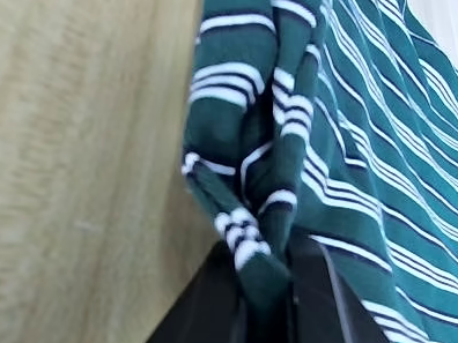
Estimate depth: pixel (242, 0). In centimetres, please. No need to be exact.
11 centimetres
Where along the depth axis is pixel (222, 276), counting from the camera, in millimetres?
67 millimetres
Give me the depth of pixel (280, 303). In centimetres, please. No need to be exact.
7 centimetres
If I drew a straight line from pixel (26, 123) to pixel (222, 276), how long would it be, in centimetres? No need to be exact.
6 centimetres
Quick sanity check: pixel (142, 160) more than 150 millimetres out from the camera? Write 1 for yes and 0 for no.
0
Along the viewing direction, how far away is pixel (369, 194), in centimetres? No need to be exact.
14 centimetres
